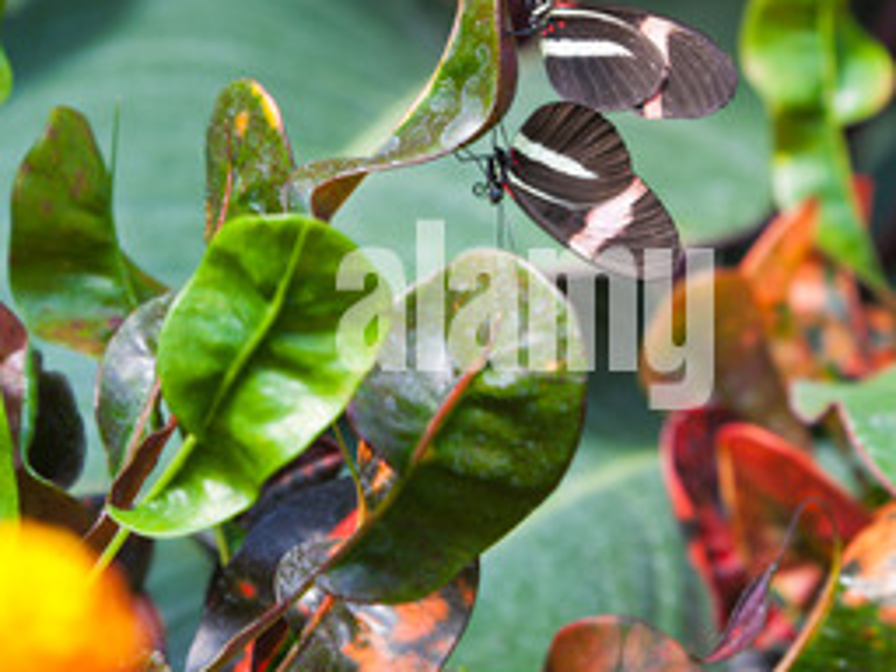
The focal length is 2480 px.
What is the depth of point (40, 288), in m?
0.419
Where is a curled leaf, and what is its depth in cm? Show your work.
Location: (442, 96)
Opposite edges: (327, 218), (502, 5)
Size in the image = sqrt((502 - 327)^2 + (218 - 5)^2) = 276 px
True size: about 4.0 cm
Distance from the camera = focal length * true size / size in the image = 2480 * 4.0 / 276 = 35.9 cm
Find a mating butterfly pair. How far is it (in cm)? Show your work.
Location: (589, 145)
Opposite edges: (589, 260), (621, 8)
Size in the image = sqrt((621 - 589)^2 + (260 - 8)^2) = 254 px
True size: about 4.0 cm
Distance from the camera = focal length * true size / size in the image = 2480 * 4.0 / 254 = 39.1 cm
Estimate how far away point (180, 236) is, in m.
0.589
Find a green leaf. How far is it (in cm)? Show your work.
Location: (463, 425)
Opposite edges: (390, 600), (526, 267)
Size in the image = sqrt((526 - 390)^2 + (600 - 267)^2) = 360 px
True size: about 5.3 cm
Distance from the camera = focal length * true size / size in the image = 2480 * 5.3 / 360 = 36.5 cm
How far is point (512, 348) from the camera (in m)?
0.363
